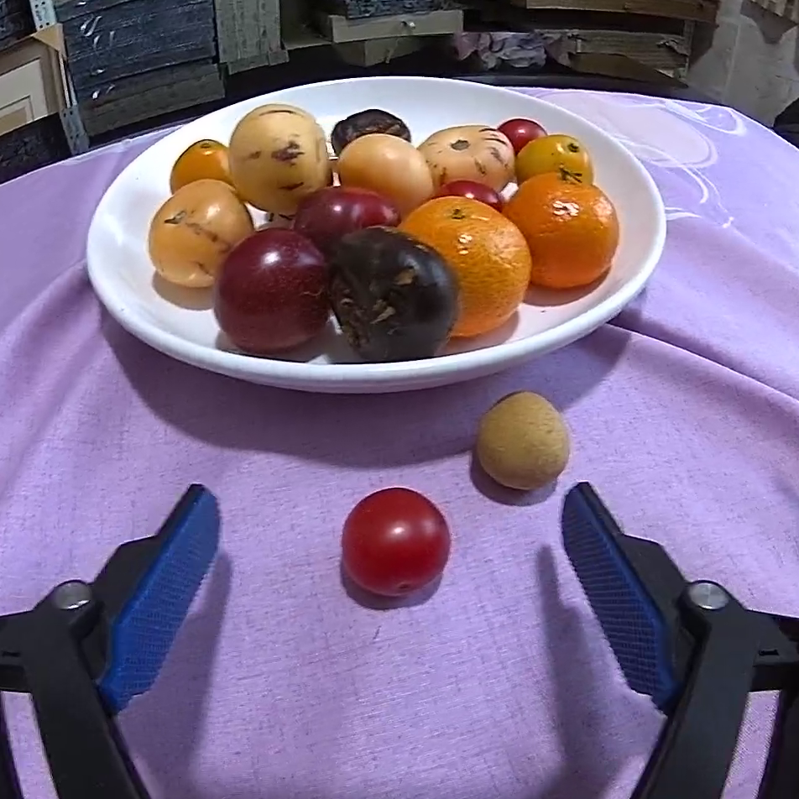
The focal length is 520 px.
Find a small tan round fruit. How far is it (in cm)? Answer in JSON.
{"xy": [523, 439], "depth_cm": 13.4}
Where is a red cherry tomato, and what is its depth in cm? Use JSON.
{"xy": [394, 540], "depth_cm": 11.4}
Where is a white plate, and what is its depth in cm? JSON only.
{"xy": [121, 277], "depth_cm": 18.1}
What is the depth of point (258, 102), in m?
0.290
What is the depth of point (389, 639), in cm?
11.7
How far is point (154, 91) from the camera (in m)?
1.108
